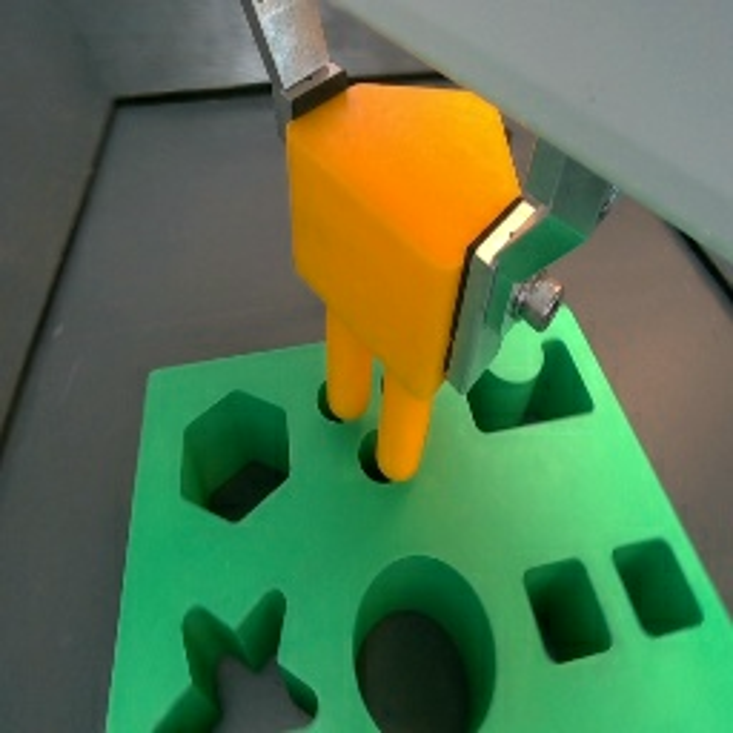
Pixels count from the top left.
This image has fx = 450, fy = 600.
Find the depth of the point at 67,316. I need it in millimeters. Approx. 314 millimeters.
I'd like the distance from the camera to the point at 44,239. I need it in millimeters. Approx. 328 millimeters.
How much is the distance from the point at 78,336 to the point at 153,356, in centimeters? Approx. 5.7 centimeters.
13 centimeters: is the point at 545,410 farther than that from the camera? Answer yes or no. Yes.
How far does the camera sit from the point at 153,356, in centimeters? Approx. 29.8 centimeters.
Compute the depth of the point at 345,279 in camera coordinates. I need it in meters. Approx. 0.147 meters.
